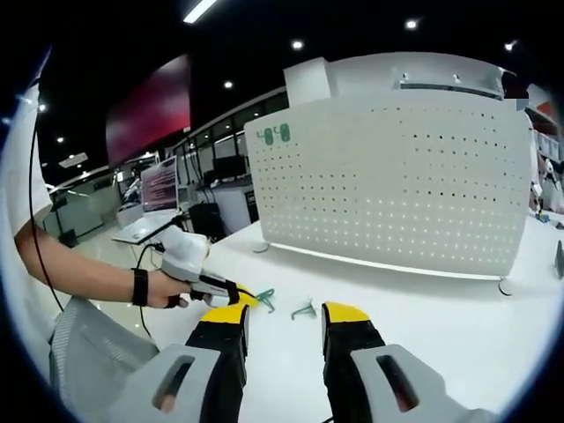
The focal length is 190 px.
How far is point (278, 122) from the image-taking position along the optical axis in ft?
1.345

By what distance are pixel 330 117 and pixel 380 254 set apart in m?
0.312

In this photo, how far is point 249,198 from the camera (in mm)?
2381

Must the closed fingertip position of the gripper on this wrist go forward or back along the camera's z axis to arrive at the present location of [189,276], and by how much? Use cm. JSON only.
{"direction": "forward", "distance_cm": 11.4}

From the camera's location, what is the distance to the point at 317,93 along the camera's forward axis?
7.390 feet

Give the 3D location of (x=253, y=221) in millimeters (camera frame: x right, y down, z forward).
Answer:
(-416, 50, 2435)

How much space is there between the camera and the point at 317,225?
0.448m

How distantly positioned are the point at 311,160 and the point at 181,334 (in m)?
0.447

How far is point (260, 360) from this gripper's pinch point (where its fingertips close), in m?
0.180

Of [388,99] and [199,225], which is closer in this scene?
[388,99]

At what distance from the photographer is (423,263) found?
0.310 metres

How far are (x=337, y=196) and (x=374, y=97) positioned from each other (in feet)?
0.741

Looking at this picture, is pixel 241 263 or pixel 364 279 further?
pixel 241 263

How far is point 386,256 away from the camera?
1.188ft

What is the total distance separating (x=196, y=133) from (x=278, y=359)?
6388 mm

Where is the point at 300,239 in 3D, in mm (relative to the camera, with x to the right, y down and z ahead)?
(41, 57, 497)

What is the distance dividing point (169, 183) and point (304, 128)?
2.038ft

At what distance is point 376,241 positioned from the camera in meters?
0.367

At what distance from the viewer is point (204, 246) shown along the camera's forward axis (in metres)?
0.259

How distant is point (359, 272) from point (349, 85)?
2.883m

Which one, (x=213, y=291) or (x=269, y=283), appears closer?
(x=213, y=291)

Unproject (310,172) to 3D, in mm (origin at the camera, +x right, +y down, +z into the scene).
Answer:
(58, -103, 408)

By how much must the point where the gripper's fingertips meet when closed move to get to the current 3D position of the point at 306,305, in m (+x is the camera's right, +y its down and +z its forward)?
(0.028, 0.106, 0.188)

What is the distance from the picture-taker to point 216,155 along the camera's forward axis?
485.3 centimetres

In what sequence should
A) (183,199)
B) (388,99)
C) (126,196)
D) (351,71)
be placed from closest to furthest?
(388,99), (351,71), (126,196), (183,199)

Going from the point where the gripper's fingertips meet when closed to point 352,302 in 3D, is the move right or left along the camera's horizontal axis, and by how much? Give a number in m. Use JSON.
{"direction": "right", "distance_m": 0.111}

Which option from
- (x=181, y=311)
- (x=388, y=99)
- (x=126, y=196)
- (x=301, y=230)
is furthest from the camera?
(x=126, y=196)
